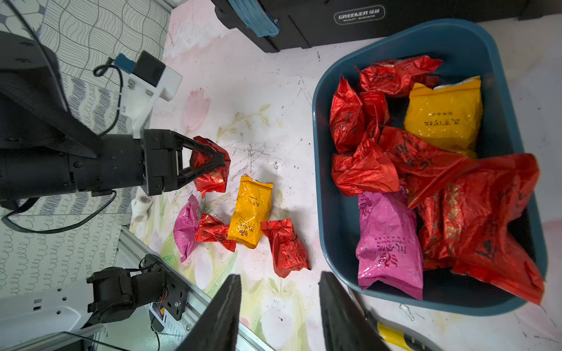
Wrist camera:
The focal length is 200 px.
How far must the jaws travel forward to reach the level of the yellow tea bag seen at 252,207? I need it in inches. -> About 8.0 in, forward only.
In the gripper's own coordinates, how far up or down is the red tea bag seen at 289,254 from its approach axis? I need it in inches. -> The up/down offset of the red tea bag seen at 289,254 from the tool axis, in the tool frame, is 5.4 in down.
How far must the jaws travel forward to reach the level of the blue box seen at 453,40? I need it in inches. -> About 6.2 in, forward only.
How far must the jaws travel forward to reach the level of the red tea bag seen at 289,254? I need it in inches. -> About 5.6 in, forward only.
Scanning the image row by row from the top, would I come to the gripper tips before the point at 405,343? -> Yes.
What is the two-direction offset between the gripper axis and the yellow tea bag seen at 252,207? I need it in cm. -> It's 4.4 cm to the left and 10.6 cm down.
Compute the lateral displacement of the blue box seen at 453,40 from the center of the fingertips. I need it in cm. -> That's 16.6 cm to the right.
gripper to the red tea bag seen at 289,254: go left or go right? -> Easy: right.
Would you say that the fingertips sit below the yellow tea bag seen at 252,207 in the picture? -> Yes.
